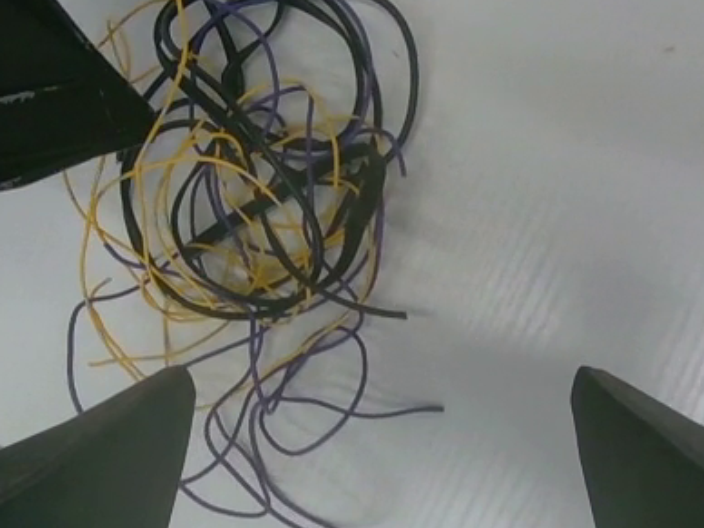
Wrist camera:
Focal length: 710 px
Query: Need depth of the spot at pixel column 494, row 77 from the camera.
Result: approx. 10.7 in
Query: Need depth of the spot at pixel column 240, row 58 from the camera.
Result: approx. 11.7 in
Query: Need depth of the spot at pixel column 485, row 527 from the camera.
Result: approx. 10.2 in
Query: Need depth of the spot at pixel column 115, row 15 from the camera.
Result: approx. 12.7 in
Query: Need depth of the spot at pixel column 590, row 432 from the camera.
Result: approx. 5.4 in
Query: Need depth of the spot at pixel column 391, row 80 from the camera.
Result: approx. 11.1 in
